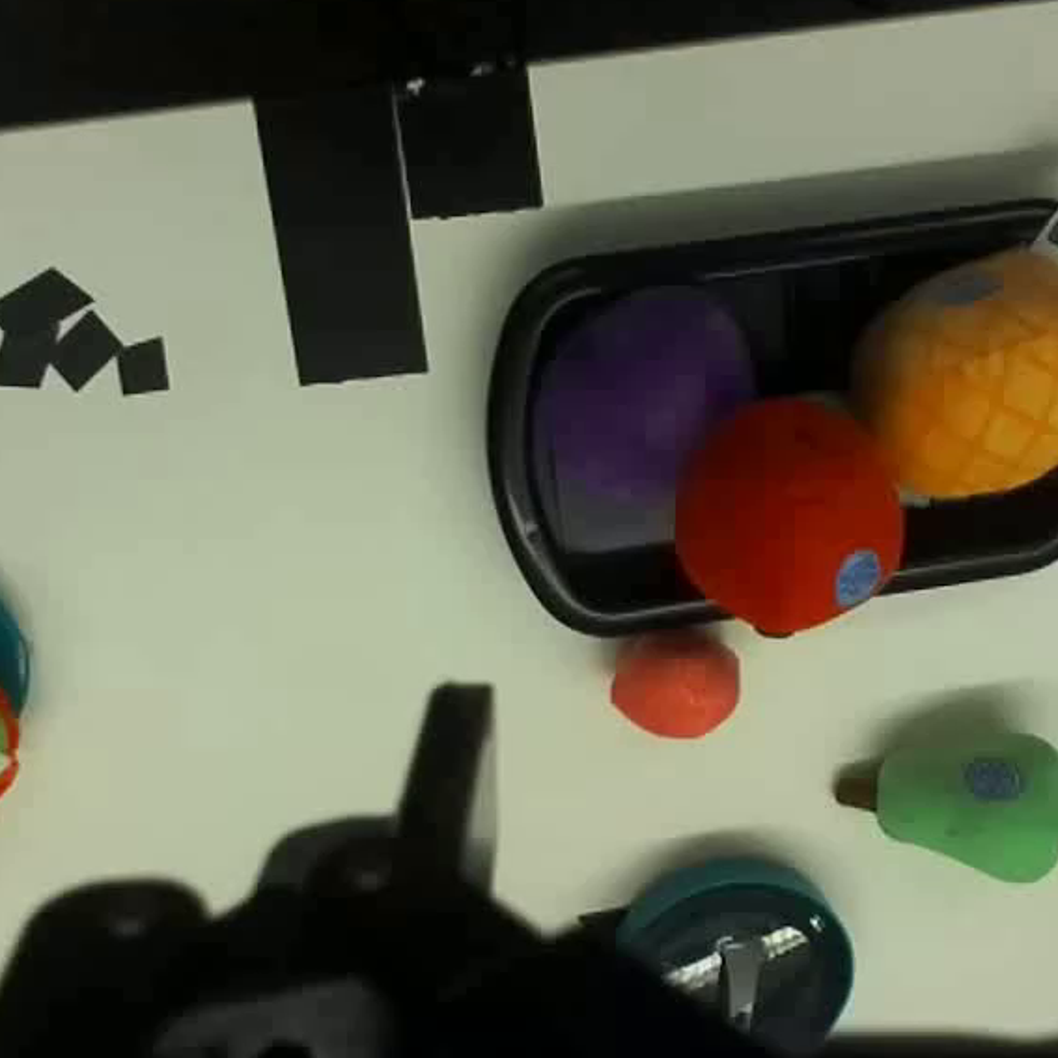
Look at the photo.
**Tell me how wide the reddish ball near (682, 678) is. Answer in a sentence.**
For the reddish ball near (682, 678), the width is 5.2cm.

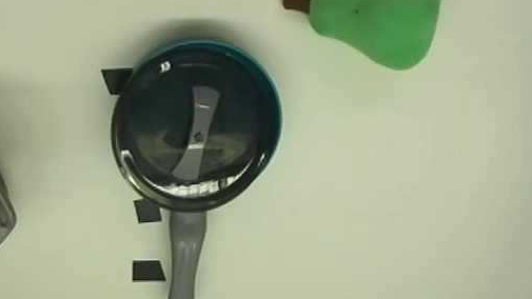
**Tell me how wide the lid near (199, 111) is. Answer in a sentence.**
For the lid near (199, 111), the width is 11.8cm.

